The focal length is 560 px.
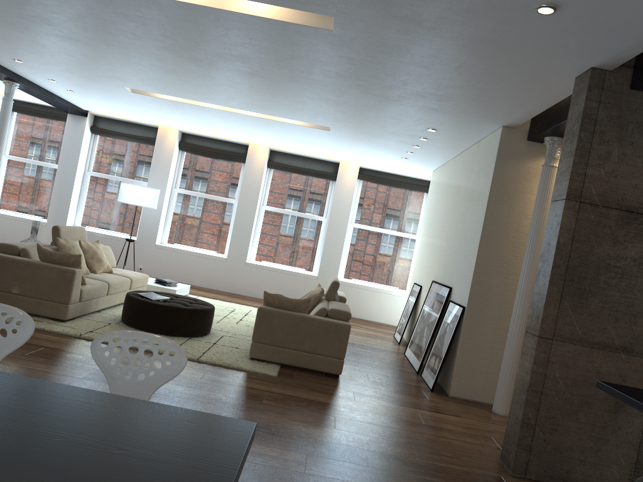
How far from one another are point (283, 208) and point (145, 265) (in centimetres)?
298

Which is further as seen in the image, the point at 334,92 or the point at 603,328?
the point at 334,92

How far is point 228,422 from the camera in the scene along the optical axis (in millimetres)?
1911

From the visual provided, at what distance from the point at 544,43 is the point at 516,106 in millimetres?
1535

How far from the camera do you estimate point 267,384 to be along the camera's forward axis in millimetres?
5125

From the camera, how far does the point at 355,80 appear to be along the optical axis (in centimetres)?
545

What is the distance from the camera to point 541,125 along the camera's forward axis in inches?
223

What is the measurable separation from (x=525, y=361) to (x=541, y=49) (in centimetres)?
224

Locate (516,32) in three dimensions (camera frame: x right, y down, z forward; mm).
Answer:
(1288, -1375, 3679)

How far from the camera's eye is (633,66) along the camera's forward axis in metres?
3.99

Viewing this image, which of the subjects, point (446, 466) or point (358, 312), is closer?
point (446, 466)

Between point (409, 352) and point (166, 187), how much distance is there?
606 centimetres

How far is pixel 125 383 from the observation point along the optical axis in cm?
245

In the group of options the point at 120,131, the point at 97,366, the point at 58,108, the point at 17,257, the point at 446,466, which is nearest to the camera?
the point at 446,466

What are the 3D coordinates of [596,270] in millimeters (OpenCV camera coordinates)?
(1973, 214, 3991)

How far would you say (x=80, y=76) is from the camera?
7.85 metres

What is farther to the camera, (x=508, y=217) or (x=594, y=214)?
(x=508, y=217)

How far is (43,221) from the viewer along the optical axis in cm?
1112

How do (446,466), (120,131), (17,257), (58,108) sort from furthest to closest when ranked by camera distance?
(120,131) → (58,108) → (17,257) → (446,466)

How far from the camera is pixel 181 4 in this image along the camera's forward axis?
14.3 feet

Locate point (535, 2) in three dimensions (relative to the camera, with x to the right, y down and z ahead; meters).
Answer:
(1.24, -1.38, 3.23)

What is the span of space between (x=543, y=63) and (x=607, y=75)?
446 millimetres

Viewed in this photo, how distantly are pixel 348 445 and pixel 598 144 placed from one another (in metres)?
2.80
